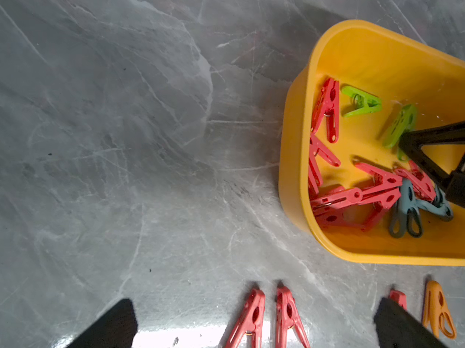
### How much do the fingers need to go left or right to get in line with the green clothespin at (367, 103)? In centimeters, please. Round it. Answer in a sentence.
The left/right gap between the gripper fingers and the green clothespin at (367, 103) measures 11 cm to the right.

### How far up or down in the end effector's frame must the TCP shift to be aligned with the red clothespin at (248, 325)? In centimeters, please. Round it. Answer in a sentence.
For the arm to point straight at the red clothespin at (248, 325), its up/down shift in the gripper frame is 10 cm down.

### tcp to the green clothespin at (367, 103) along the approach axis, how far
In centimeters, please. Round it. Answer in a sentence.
The forward offset of the green clothespin at (367, 103) from the gripper's fingertips along the gripper's pointing direction is 20 cm.

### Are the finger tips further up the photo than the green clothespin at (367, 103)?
No.

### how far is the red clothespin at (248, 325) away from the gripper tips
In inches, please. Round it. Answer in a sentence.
The gap between the jaw tips and the red clothespin at (248, 325) is about 5 in.

